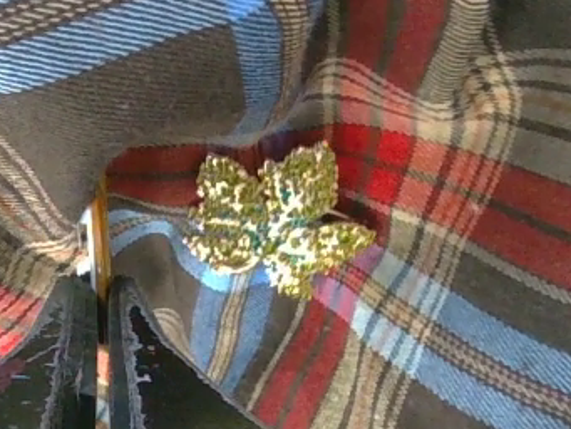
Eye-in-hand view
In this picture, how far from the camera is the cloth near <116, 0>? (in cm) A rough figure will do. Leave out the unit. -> 10
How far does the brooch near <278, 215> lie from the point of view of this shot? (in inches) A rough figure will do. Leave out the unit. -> 7
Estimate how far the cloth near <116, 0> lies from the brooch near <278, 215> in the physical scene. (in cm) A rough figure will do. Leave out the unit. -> 9
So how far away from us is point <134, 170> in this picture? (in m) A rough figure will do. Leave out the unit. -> 0.16
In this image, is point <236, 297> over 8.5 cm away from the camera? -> Yep
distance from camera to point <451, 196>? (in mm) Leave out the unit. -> 162
